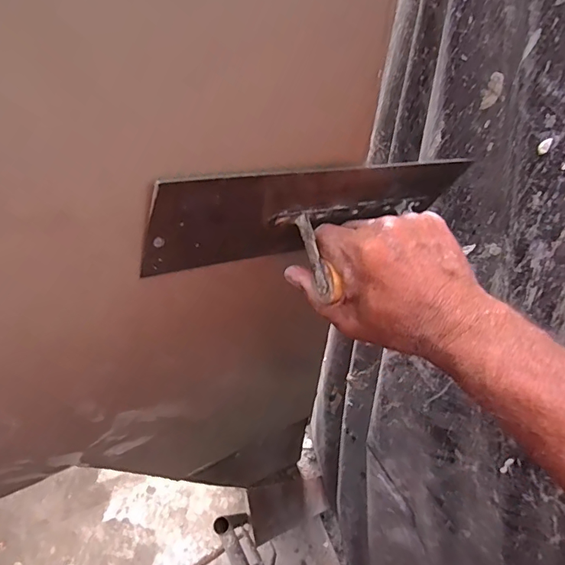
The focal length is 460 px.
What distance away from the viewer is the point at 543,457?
257mm

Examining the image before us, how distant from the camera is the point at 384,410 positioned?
0.943 metres

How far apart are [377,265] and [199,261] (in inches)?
5.01

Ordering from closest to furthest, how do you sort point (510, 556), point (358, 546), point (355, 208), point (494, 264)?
1. point (355, 208)
2. point (494, 264)
3. point (510, 556)
4. point (358, 546)

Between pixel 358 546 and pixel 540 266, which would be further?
pixel 358 546

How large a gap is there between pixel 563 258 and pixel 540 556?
43.2 centimetres

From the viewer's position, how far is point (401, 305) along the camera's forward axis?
0.943 ft

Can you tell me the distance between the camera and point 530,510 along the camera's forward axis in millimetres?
595

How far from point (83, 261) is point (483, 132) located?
0.430 metres

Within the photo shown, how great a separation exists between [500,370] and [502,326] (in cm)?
2.9

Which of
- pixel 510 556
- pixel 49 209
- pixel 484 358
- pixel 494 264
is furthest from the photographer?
pixel 510 556

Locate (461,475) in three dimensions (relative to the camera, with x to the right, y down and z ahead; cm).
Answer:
(30.0, 32.3, 76.3)

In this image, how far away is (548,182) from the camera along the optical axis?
0.414 m

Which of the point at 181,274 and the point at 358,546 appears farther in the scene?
the point at 358,546

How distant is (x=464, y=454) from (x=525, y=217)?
45.2 centimetres

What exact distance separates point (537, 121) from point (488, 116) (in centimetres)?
8.9

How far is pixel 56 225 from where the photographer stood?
0.239m

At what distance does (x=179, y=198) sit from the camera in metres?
0.257

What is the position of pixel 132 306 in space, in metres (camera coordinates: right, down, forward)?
(-0.114, 0.018, 0.345)

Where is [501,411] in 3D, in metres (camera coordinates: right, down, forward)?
(0.128, 0.075, 0.266)

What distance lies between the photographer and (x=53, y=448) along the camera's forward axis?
56.0cm

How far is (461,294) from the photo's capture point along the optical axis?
0.964ft

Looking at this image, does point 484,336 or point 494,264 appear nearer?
point 484,336
